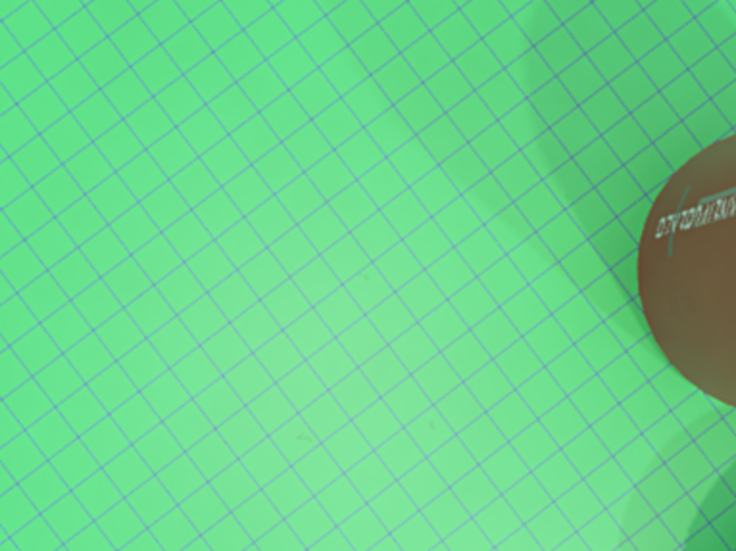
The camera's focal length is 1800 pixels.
Depth reading at the point at (637, 271) in metres? Answer in a sentence.
The point at (637, 271) is at a depth of 0.544 metres.
What's the distance to the point at (686, 371) from the camera position in metres? Answer in a sentence.
Relative to the camera, the point at (686, 371) sits at a depth of 0.536 metres.
What's the straight distance from the point at (665, 356) over to the point at (679, 333) in metres? Answer in a sentence.
The point at (679, 333) lies at a distance from the point at (665, 356) of about 0.026 metres.
For this image, determine the depth of the point at (158, 144). (Unit: metres) Answer in a sentence.
Looking through the camera, the point at (158, 144) is about 0.534 metres away.
What depth would a depth sensor at the camera report for the point at (145, 396) in metres? Answer in a sentence.
The point at (145, 396) has a depth from the camera of 0.528 metres.
Say the depth of the point at (665, 356). (Unit: metres) Answer in a sentence.
Seen from the camera, the point at (665, 356) lies at a depth of 0.543 metres.
Guess how far the point at (212, 66) is from the lens. (Unit: metres) Answer in a sentence.
The point at (212, 66) has a depth from the camera of 0.537 metres.
Under 1 metre from the camera, the point at (679, 333)?
Yes.
